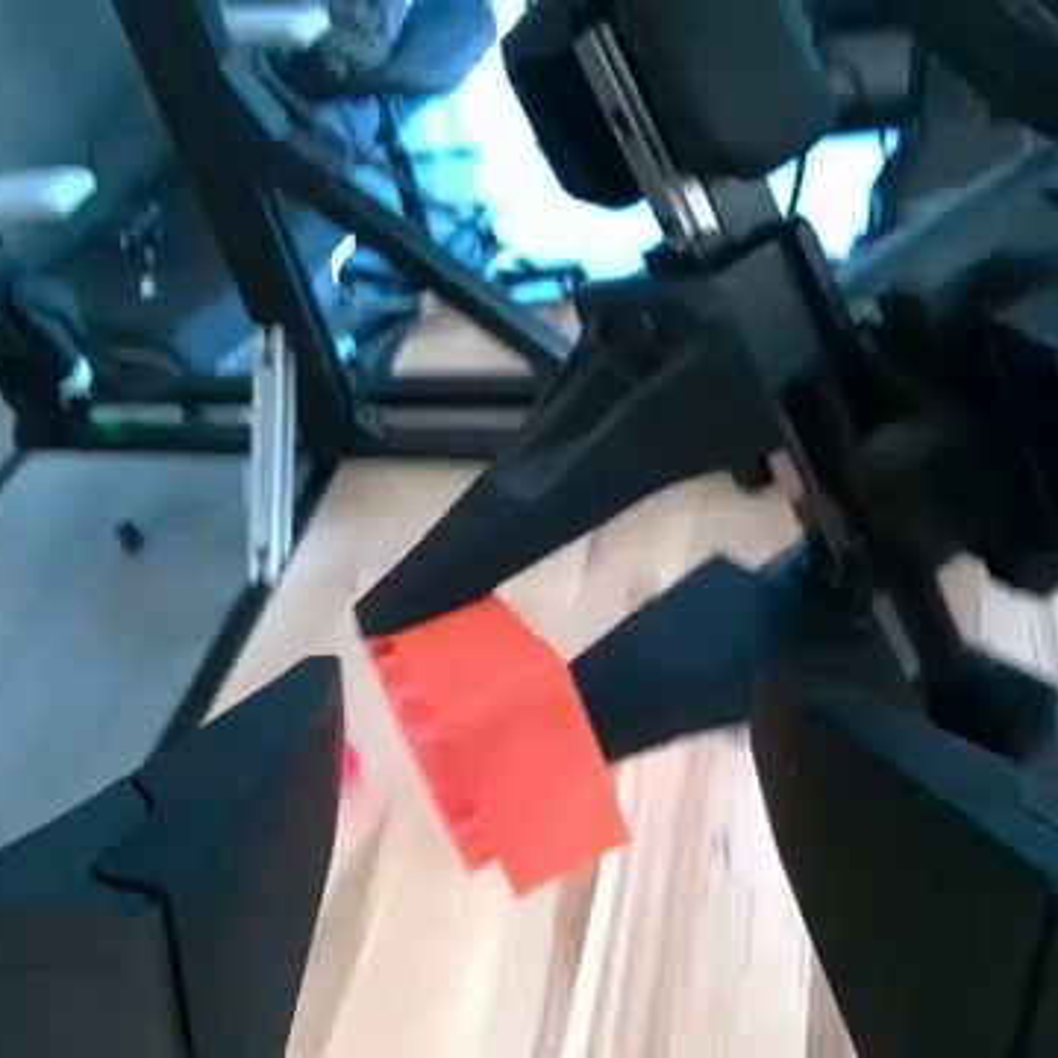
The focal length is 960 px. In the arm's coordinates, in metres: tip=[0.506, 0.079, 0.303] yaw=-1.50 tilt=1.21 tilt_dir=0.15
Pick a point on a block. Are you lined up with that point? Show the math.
Block: at (501, 745)
Going straight down, the gripper lands at: (603, 865)
Error right in the image ≈ -0.011 m
Error up in the image ≈ 0.011 m
Image right, in the arm's axes = (cos(yaw), sin(yaw)) = (cos(-1.50), sin(-1.50)) = (0.071, -0.997)
Image up, in the arm's axes = (-sin(yaw), cos(yaw)) = (0.997, 0.071)
Move = error right × image right + error up × image up = -0.011 × (0.071, -0.997) + 0.011 × (0.997, 0.071) = (0.010, 0.012) m
Target = tip + move = (0.506, 0.079) + (0.010, 0.012) = (0.516, 0.091) m
Distance to move = √(0.010² + 0.012²) = 0.016 m
Lined up (within 0.02 m)? 0.016 < 0.02, so yes
